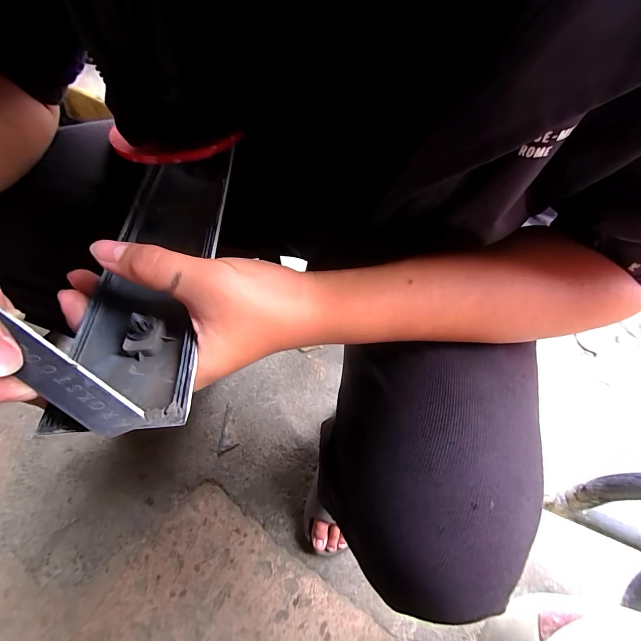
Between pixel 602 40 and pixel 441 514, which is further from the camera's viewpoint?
pixel 441 514

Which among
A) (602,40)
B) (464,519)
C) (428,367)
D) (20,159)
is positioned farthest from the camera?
(20,159)

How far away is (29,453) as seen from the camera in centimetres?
68.4

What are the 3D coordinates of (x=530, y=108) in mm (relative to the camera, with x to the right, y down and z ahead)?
(84, -84, 128)

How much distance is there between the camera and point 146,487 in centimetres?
65.1

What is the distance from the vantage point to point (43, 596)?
57.8cm

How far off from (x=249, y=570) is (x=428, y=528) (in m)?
0.58

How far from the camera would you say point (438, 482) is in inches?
7.28

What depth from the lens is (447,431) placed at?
199 millimetres

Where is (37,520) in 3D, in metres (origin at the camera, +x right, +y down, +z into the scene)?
(-0.553, 0.390, 0.629)

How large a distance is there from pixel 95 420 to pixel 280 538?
608mm

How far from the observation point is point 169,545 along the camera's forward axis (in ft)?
2.00

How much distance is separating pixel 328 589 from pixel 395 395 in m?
0.57

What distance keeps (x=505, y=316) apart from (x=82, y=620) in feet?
2.72

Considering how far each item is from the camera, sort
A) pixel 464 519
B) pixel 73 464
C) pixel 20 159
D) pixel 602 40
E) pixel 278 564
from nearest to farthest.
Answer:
pixel 602 40 < pixel 464 519 < pixel 20 159 < pixel 278 564 < pixel 73 464

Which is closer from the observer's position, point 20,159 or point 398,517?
point 398,517

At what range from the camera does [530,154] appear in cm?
15.1

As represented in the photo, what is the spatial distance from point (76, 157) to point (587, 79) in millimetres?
388

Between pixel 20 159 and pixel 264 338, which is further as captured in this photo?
pixel 20 159

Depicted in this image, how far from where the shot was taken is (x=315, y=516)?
596mm

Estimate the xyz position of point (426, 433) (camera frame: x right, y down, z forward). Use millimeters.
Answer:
(66, 71, 201)

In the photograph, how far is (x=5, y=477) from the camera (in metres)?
0.66

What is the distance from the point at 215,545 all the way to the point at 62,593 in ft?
0.90
